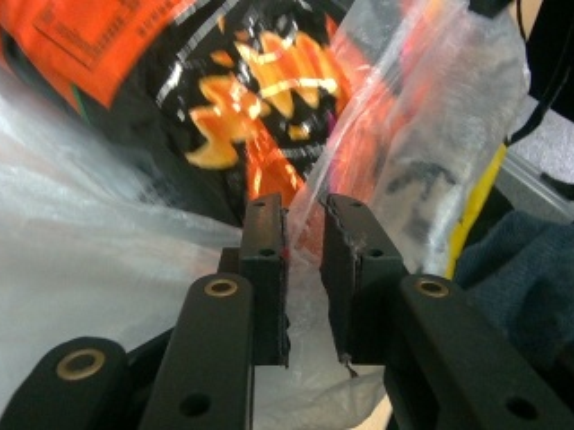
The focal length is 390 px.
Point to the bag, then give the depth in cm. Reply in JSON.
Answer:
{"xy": [22, 269], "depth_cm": 14.5}

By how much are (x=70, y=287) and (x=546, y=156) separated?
4.842 feet

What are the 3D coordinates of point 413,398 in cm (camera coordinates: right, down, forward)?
(2.2, 3.3, 7.0)

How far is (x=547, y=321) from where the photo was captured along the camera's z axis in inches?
9.95

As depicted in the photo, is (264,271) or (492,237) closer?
(264,271)

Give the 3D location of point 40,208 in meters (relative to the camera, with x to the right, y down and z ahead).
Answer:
(-0.097, -0.002, 0.147)

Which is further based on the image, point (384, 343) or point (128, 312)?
point (128, 312)

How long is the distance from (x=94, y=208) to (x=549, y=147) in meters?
1.489

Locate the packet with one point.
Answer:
(246,108)

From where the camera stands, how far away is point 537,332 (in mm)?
251

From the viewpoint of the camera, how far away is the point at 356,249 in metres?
0.082

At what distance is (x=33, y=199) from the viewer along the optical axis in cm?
14.6

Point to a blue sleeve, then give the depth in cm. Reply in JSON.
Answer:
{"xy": [549, 276], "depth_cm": 28.0}

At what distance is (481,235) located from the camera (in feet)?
1.101

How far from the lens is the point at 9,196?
0.465 feet

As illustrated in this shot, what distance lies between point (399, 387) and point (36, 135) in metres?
0.150

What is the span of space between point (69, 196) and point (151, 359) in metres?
0.113

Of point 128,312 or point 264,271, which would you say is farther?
point 128,312

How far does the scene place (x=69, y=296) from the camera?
0.484 feet

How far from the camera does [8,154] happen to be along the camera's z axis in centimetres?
14.1
